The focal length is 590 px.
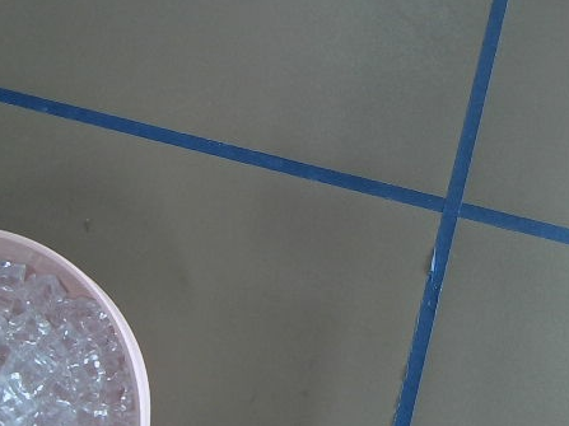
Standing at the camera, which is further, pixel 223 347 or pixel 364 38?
pixel 364 38

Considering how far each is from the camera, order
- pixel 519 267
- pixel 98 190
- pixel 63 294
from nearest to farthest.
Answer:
pixel 63 294
pixel 519 267
pixel 98 190

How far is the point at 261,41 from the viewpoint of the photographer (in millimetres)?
415

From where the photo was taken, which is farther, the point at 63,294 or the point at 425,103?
the point at 425,103

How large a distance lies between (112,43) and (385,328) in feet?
0.90

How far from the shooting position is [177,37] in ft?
1.38

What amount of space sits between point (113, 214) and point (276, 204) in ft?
0.36

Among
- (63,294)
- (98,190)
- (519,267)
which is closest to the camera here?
(63,294)

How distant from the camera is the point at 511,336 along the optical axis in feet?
1.22

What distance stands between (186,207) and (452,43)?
21.6cm

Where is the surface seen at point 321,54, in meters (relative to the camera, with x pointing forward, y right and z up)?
(0.410, 0.026, 0.112)

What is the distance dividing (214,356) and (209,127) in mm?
154

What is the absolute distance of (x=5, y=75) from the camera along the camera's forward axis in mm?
426

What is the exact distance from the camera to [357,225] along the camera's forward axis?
15.32 inches

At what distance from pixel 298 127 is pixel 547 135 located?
0.17 meters

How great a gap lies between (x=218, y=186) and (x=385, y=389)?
171mm

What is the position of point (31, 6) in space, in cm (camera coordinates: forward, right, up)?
(43.3, -18.6, 15.1)

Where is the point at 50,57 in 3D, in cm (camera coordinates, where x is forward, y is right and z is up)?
(42.5, -16.8, 11.2)

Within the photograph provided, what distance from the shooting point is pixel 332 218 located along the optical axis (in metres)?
0.39

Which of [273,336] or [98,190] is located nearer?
[273,336]

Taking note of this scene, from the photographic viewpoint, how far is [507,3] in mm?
406

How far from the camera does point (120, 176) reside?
0.41 metres

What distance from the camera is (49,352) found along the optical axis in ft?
1.14
